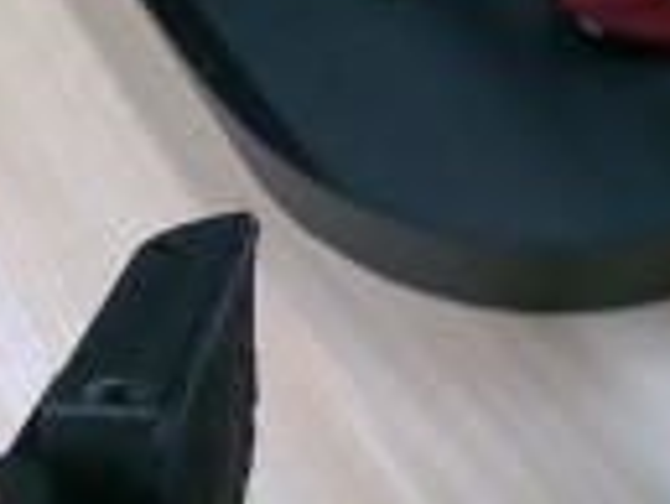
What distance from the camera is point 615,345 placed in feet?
0.661

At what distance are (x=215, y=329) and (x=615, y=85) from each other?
0.157 metres

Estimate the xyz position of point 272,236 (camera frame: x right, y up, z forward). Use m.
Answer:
(-0.012, 0.003, 0.222)

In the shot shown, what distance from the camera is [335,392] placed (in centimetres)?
20.6

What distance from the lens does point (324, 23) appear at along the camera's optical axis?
0.784 feet

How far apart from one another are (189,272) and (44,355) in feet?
0.441

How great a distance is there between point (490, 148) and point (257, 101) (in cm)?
5.0

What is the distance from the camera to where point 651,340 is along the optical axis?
201 mm

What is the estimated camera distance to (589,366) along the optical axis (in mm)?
201

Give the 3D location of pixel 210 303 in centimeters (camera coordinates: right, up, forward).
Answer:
(-0.9, -0.4, 8.7)

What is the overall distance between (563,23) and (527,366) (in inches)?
2.90

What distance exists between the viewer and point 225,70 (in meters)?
0.239

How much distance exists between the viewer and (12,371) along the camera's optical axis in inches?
8.57

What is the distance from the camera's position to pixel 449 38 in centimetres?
23.3

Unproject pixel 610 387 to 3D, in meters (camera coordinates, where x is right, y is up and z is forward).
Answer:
(0.049, -0.024, 0.199)

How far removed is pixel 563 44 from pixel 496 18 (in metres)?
0.015

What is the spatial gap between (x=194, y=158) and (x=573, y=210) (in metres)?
0.077

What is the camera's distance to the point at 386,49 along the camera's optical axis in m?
0.234
